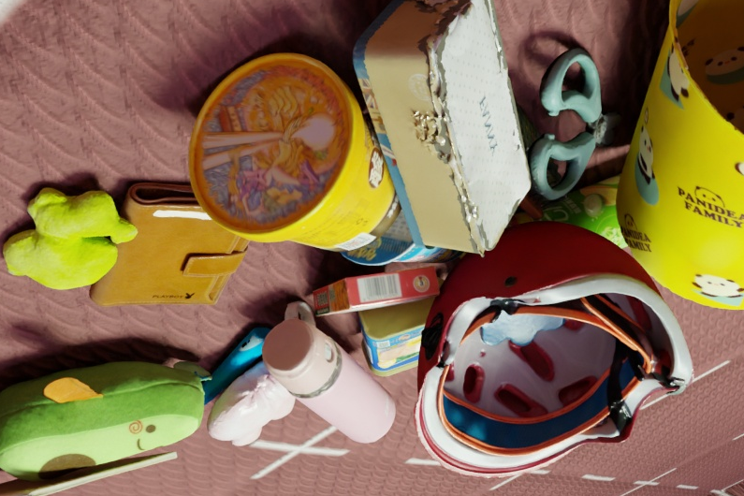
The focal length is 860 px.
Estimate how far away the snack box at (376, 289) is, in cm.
75.4
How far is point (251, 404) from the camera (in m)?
0.878
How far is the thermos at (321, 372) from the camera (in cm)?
86.0
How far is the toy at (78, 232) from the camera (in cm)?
60.8
